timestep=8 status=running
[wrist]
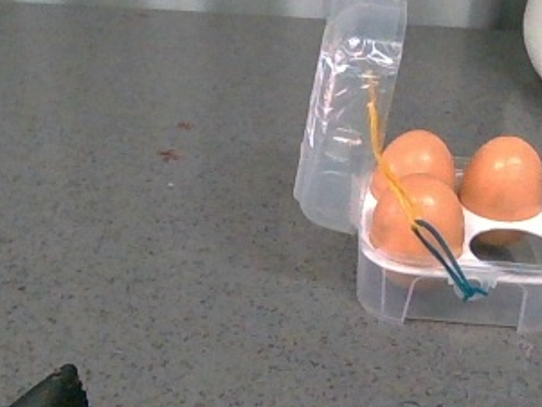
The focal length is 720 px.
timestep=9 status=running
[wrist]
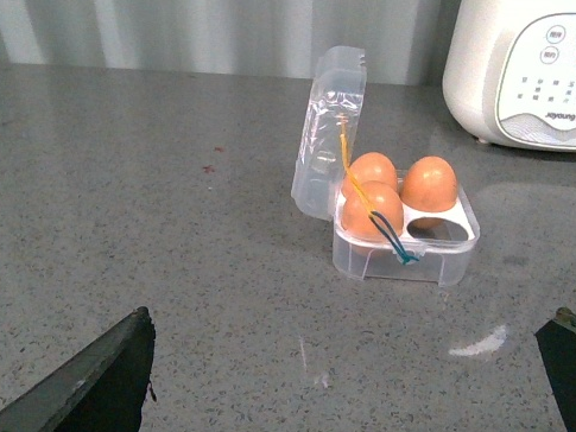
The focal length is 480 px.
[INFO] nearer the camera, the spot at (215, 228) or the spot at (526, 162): spot at (215, 228)
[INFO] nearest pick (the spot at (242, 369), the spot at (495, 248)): spot at (242, 369)
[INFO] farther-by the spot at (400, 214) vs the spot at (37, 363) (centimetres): 5.5
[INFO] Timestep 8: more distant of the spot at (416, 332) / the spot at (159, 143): spot at (159, 143)
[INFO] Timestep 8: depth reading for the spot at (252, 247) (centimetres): 37.4
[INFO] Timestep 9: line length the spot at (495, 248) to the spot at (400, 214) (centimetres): 10.6
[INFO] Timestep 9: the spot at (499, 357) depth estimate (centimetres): 26.8
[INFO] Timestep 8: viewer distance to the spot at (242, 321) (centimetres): 32.1
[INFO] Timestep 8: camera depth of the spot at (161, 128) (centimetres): 50.3
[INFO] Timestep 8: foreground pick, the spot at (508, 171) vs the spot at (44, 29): spot at (508, 171)
